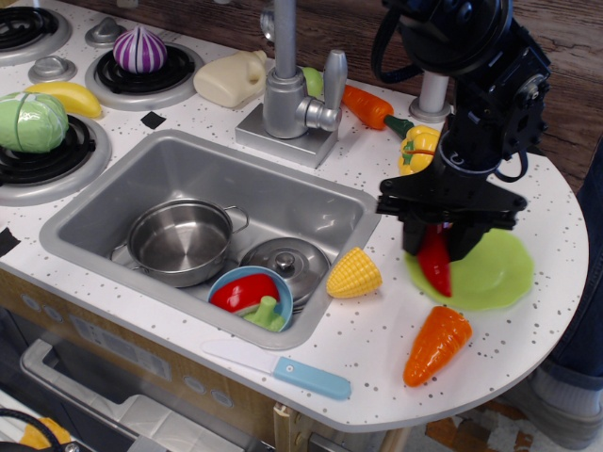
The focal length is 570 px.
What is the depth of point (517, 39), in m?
0.278
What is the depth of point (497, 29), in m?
0.240
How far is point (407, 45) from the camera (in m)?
0.263
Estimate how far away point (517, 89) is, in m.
0.302
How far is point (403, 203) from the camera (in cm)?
41.8
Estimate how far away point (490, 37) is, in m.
0.241
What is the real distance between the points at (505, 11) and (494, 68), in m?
0.048
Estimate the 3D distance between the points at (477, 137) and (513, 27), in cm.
8.3
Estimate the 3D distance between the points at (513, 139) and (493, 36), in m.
0.107
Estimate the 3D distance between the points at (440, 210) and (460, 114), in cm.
9.0
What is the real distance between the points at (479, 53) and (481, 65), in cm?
3.6
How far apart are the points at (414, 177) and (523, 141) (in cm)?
8.4
